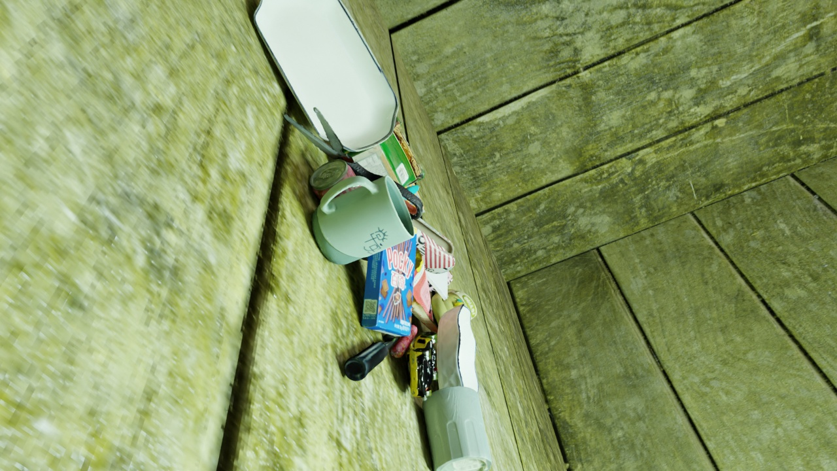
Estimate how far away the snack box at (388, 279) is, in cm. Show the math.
Edges: (413, 235), (404, 336)
Real span across the view ≈ 13.5 cm
Span in pixels = √((413 - 404)² + (336 - 235)²) = 101 px
Focal length ≈ 600 px
Distance = focal length · real span / span in pixels = 600 · 13.5 / 101 = 80.2 cm
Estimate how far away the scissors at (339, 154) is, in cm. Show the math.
Edges: (284, 115), (421, 215)
Real span across the view ≈ 23.4 cm
Span in pixels = √((421 - 284)² + (215 - 115)²) = 170 px
Distance = focal length · real span / span in pixels = 600 · 23.4 / 170 = 82.6 cm
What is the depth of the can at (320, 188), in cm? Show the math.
Edges: (334, 159), (328, 260)
Real span across the view ≈ 13.7 cm
Span in pixels = √((334 - 328)² + (260 - 159)²) = 101 px
Distance = focal length · real span / span in pixels = 600 · 13.7 / 101 = 81.4 cm
